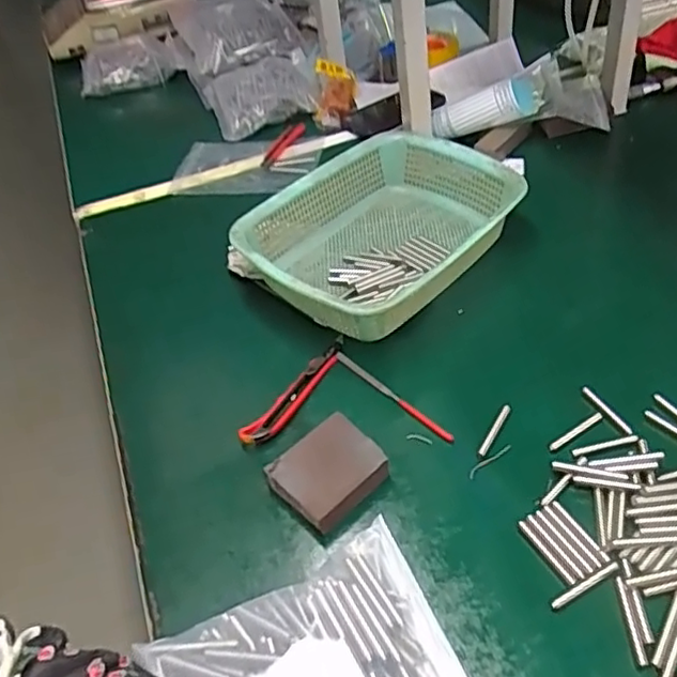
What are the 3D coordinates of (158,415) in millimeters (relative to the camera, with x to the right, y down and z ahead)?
(-172, 73, 672)

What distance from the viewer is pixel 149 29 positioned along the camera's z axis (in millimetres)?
1439

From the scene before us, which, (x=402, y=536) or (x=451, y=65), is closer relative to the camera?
(x=402, y=536)

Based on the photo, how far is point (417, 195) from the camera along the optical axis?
2.780ft

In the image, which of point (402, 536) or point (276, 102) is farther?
point (276, 102)

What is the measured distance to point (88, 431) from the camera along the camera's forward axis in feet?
6.857

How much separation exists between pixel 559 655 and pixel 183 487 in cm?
32.4

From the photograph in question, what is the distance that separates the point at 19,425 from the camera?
205.0 cm

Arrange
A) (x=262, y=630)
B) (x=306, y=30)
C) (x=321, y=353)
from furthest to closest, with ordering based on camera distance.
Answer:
(x=306, y=30)
(x=321, y=353)
(x=262, y=630)

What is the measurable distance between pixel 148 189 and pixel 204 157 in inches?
4.27

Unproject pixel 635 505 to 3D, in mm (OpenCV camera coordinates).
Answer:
(230, 129, 515)

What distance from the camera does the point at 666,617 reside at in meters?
0.461

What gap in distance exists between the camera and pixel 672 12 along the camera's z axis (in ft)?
3.600

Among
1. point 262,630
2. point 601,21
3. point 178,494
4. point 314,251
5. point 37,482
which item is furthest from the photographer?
point 37,482

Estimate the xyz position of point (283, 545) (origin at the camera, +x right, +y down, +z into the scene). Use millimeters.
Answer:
(-42, 162, 548)

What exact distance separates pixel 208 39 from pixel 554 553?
1043mm

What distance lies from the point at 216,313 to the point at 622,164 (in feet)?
2.023

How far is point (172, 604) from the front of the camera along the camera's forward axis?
0.521 metres

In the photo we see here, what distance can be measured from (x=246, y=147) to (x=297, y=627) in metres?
0.775

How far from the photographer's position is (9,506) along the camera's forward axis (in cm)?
195.2

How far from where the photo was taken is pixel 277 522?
56.3cm

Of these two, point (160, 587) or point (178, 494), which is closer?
point (160, 587)

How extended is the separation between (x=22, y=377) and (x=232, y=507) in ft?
5.681
